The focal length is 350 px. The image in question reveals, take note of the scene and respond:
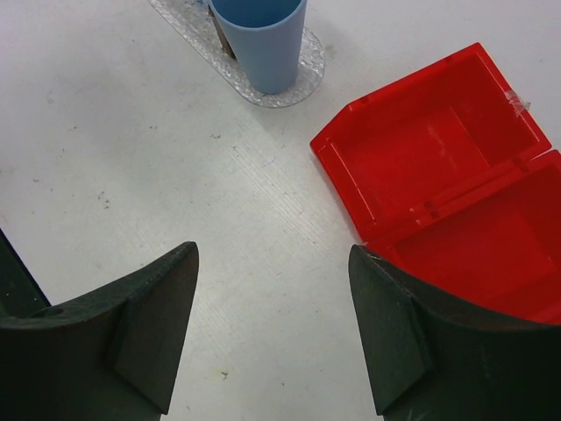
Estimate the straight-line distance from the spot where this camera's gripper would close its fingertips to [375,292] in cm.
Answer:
5.2

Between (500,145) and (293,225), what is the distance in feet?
0.740

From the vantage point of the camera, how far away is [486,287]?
35.0 cm

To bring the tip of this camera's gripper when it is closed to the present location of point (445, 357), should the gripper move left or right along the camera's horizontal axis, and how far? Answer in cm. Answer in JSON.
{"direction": "right", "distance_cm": 3.5}

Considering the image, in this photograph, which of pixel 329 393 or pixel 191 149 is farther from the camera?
pixel 191 149

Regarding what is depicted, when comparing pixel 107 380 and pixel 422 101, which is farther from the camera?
pixel 422 101

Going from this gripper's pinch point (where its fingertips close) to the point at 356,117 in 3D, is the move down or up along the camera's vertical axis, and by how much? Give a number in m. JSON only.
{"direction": "up", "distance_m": 0.107}

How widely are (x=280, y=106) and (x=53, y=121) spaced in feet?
0.939

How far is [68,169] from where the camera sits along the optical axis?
0.415 metres

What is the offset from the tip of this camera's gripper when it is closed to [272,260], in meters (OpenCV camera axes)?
(-0.004, 0.036, 0.226)

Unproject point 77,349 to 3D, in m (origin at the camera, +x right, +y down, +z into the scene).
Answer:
(-0.035, 0.025, 0.060)

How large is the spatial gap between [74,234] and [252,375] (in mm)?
259

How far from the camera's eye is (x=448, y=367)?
0.065m

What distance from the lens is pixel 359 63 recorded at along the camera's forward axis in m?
0.413

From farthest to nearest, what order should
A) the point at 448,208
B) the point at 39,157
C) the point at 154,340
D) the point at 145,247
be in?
the point at 39,157 → the point at 145,247 → the point at 448,208 → the point at 154,340

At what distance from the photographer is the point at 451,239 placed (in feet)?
1.187

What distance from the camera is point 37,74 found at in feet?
1.456

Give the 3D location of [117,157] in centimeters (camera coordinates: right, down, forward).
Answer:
(-19.3, -6.2, 41.3)

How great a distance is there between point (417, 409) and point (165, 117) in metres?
0.410

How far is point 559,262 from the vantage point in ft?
1.110

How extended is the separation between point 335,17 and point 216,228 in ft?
0.983

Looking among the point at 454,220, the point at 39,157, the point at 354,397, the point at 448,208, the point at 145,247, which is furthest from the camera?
the point at 39,157

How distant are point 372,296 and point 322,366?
270mm

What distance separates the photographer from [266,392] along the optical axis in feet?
1.147

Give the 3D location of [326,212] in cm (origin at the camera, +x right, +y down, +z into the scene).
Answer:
(5.3, 0.4, 38.1)

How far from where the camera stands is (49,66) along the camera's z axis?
445 millimetres
